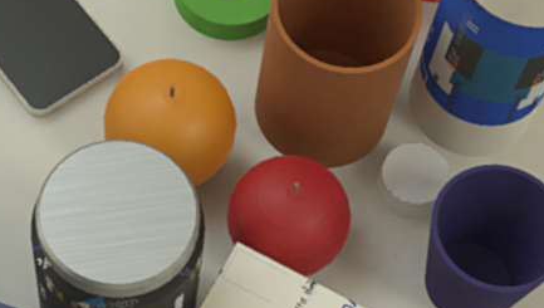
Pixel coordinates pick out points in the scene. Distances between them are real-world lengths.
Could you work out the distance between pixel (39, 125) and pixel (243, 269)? 17.6 centimeters or so.
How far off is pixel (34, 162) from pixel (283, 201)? roughly 16.2 centimeters
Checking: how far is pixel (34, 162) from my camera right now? It's about 89.2 centimeters away.
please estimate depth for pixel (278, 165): About 83.9 centimeters from the camera.
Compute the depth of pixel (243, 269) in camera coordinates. 80.4 centimeters or so.
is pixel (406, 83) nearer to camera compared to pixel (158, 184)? no
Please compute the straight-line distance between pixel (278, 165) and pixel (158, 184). Straight line: 10.8 centimeters.
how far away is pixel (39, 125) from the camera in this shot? About 90.3 centimeters.
